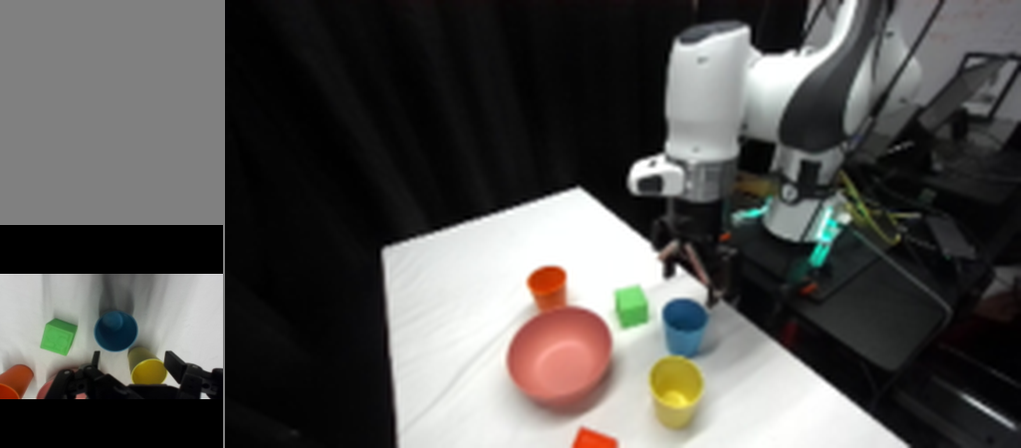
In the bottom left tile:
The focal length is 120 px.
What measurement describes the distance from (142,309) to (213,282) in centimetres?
17.0

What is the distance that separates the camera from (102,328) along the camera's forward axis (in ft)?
0.924

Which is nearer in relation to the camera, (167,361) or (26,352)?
(167,361)

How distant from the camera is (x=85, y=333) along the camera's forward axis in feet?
0.972

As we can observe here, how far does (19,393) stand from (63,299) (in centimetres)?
22.5

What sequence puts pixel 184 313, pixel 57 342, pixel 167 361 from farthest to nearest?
pixel 184 313, pixel 57 342, pixel 167 361

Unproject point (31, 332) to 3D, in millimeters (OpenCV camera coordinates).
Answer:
(-191, -14, 286)

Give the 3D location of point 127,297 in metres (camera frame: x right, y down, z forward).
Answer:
(0.036, -0.093, 0.273)

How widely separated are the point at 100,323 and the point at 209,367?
1.160ft

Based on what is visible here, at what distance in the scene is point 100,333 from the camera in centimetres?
26.4

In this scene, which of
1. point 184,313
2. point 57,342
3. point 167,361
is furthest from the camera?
point 184,313

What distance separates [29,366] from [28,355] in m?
0.033

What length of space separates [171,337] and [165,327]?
3.5cm

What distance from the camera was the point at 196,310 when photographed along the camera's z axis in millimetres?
295

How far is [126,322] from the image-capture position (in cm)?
27.3

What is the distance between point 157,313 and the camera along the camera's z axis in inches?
11.49

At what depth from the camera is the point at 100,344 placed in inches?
9.48

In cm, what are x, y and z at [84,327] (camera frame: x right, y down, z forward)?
(-6.7, -2.7, 29.0)

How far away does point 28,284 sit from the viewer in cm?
24.9

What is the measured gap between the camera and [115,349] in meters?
0.248

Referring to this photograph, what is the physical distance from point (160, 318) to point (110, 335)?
0.436ft

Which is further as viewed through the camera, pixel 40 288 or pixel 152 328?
pixel 152 328
